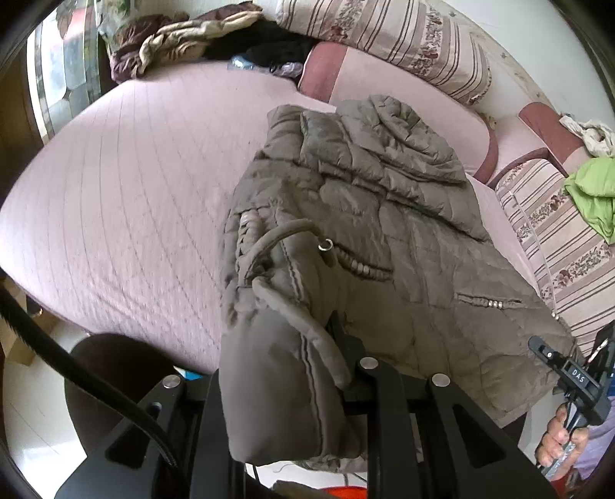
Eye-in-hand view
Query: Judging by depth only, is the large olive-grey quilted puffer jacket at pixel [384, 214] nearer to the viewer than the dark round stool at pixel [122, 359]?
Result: No.
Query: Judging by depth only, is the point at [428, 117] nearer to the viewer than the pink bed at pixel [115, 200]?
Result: No.
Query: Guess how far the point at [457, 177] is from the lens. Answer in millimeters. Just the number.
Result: 388
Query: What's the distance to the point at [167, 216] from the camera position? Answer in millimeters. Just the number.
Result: 245
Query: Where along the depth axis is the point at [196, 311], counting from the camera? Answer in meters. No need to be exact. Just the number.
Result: 0.21
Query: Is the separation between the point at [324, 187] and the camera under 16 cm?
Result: No.
